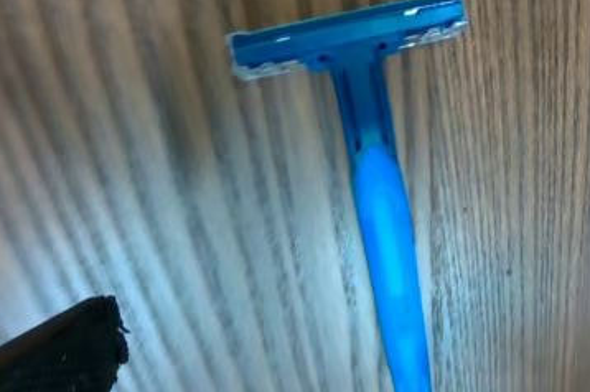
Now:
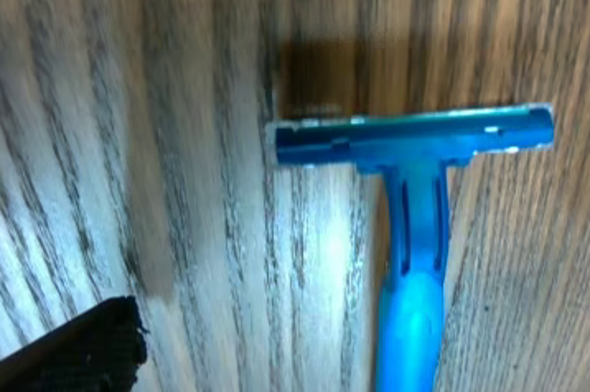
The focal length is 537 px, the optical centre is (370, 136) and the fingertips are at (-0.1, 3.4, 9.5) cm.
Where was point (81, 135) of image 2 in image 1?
[85, 76]
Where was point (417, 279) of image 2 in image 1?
[370, 157]
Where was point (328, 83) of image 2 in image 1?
[275, 0]
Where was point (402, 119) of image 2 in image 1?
[335, 15]
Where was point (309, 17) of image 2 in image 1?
out of view
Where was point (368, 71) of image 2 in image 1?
out of view
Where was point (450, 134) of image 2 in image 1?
[374, 20]
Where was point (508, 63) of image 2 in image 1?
out of view
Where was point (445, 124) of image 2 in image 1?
[370, 13]
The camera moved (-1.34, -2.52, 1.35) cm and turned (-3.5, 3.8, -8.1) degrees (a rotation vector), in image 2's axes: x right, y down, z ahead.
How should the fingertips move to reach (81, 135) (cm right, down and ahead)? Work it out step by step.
Same point in image 1: (85, 76)
Lens distortion: small
Corrected for the turn = (85, 76) rotated by (3.5, -3.8, 8.1) degrees = (49, -5)
Shift in y = -5 − 135 = -140 px
Pixels from centre = -5 − 136 = -141 px
Depth = (focal length × move down − pixels from centre × move ahead) ÷ shift = (537 × (-2.52) − (-141) × 1.35) ÷ (-140) = (-1353.24 − (-190.35)) ÷ (-140) = -1162.89 ÷ (-140) = 8.3 cm
Right of the camera = (x − centre x) × depth ÷ focal length = (81 − 370) × 8.3 ÷ 537 = -4.5 cm
Down from the camera = (y − centre y) × depth ÷ focal length = (135 − 136) × 8.3 ÷ 537 = 0.0 cm
From the fingertips = (right, down, depth) − fingertips = (-4.5, 0.0, 8.3) − (-0.1, 3.4, 9.5) = (-4.4, -3.4, -1.2) cm
Is that point where the fingertips would close? no
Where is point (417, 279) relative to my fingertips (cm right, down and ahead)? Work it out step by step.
Same point in image 1: (370, 157)
Lens distortion: small
Corrected for the turn = (370, 157) rotated by (3.5, -3.8, 8.1) degrees = (334, 122)
Shift in y = 122 − 279 = -157 px
Pixels from centre = 122 − 136 = -14 px
Depth = (focal length × move down − pixels from centre × move ahead) ÷ shift = (537 × (-2.52) − (-14) × 1.35) ÷ (-157) = (-1353.24 − (-18.9)) ÷ (-157) = -1334.34 ÷ (-157) = 8.5 cm
Right of the camera = (x − centre x) × depth ÷ focal length = (417 − 370) × 8.5 ÷ 537 = 0.7 cm
Down from the camera = (y − centre y) × depth ÷ focal length = (279 − 136) × 8.5 ÷ 537 = 2.3 cm
From the fingertips = (right, down, depth) − fingertips = (0.7, 2.3, 8.5) − (-0.1, 3.4, 9.5) = (0.8, -1.1, -1.0) cm
Is that point where the fingertips would close? maybe
